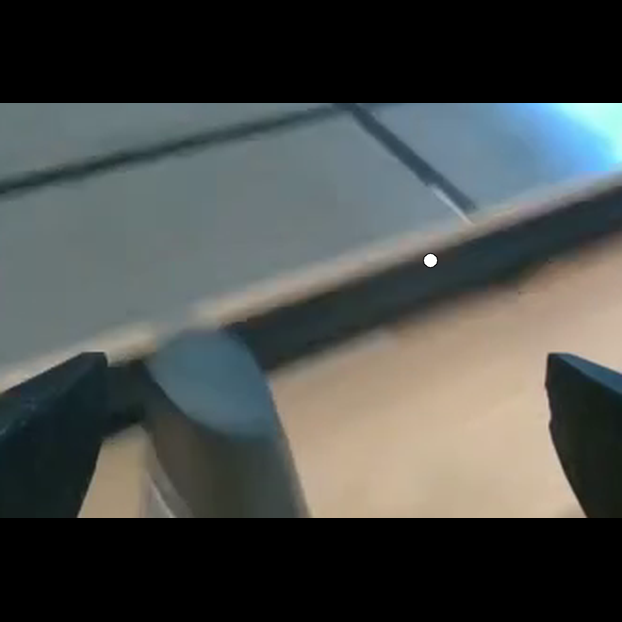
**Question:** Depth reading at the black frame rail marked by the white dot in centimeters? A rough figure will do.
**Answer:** 28

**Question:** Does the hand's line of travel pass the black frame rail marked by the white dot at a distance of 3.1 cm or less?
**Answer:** Nope

